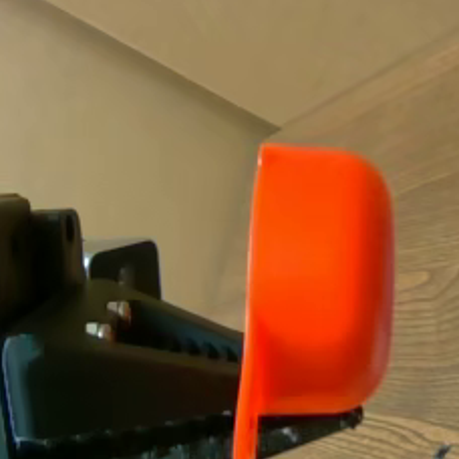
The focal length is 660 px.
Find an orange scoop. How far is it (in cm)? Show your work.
Pixel: (317, 329)
Endpoints: (247, 324), (389, 335)
Size in pixels = √((389 - 247)² + (335 - 324)²) = 142 px
Physical size ≈ 2.4 cm
Depth = focal length × physical size / size in pixels = 660 × 2.4 / 142 = 11.2 cm
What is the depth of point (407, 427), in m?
0.497
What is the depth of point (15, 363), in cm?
12.4
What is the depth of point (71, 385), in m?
0.128
